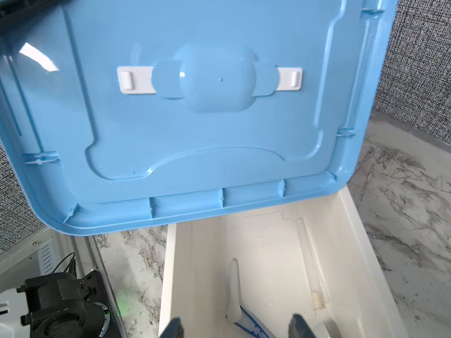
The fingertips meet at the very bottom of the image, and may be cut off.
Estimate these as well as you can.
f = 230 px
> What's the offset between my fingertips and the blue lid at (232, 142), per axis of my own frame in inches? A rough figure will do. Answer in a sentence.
Move 0 inches right, 2 inches up and 5 inches forward.
